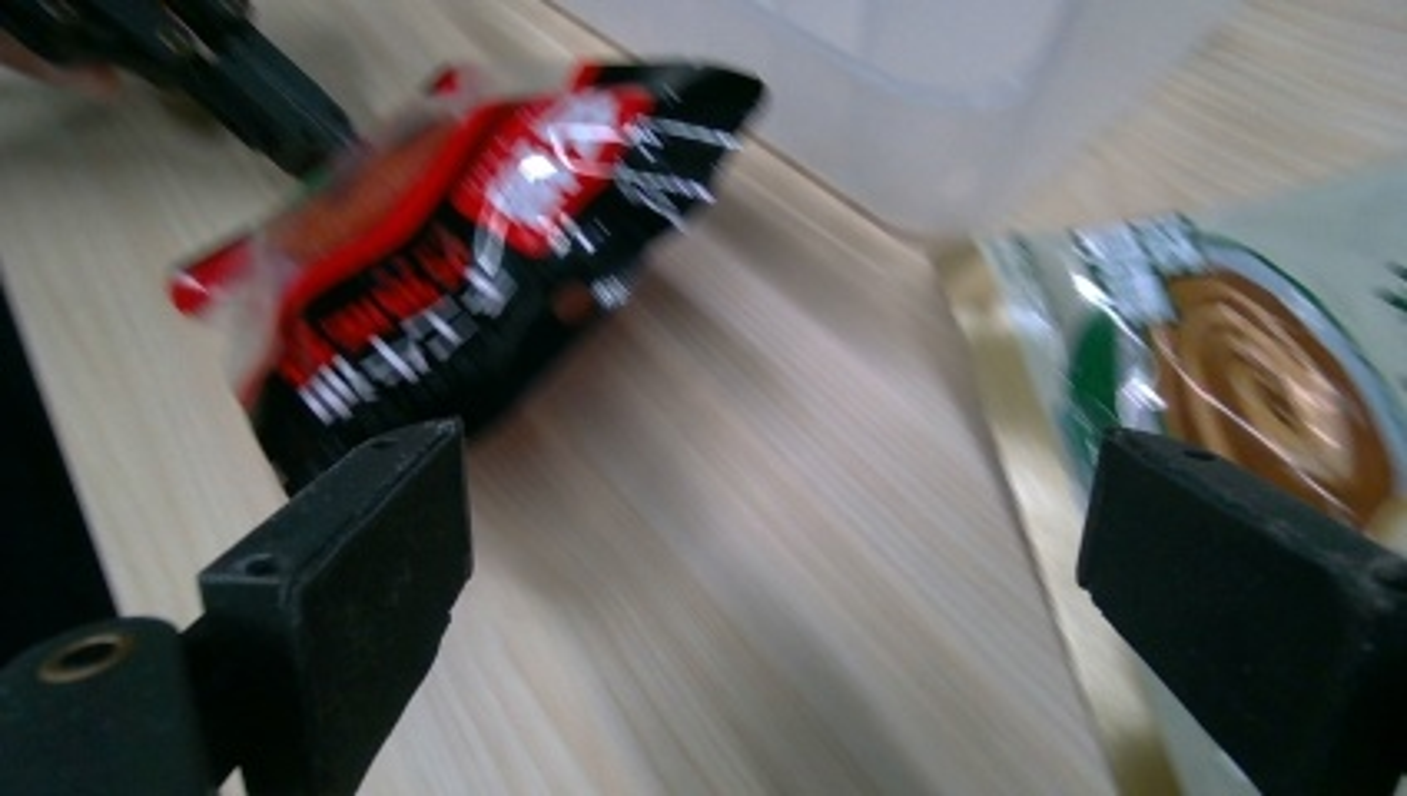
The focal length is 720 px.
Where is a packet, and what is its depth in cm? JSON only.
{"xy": [403, 296], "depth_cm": 14.7}
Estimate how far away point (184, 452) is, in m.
0.187
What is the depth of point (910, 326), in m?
0.170
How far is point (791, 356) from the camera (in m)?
0.172
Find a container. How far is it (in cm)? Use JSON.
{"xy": [934, 127], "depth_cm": 14.4}
